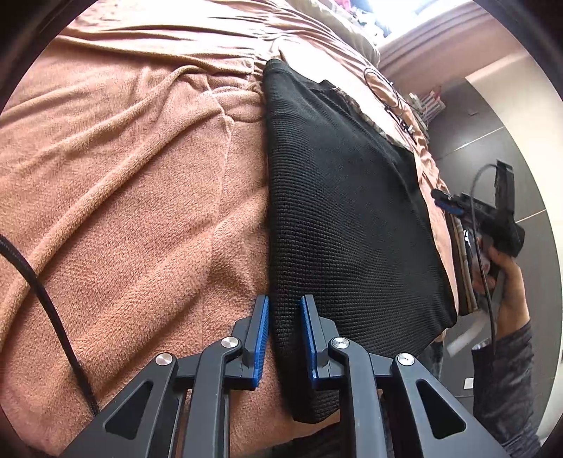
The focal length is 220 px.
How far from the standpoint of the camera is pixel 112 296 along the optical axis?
0.246ft

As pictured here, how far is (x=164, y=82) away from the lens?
11.2cm

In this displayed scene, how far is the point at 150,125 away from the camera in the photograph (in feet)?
0.35

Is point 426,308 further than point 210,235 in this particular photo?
Yes

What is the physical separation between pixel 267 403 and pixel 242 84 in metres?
0.27

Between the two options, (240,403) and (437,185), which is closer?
(240,403)

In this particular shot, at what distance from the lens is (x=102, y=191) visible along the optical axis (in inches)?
3.09

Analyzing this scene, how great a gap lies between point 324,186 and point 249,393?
0.463 feet

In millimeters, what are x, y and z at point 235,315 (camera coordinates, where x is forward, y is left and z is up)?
(111, 25, -38)

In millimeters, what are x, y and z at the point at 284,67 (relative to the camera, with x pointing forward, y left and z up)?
(190, -3, 206)

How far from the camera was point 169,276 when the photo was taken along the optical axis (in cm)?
9.2

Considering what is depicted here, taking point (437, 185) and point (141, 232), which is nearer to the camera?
point (141, 232)

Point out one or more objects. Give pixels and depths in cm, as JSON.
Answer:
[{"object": "bed", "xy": [123, 194], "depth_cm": 9.0}, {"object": "black knit", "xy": [338, 218], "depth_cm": 15.0}]

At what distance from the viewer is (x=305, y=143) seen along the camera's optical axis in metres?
0.15

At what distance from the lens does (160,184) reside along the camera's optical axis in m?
0.10

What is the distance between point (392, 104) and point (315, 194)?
0.69 meters

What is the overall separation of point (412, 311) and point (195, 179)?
0.21m

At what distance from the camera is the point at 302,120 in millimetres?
159
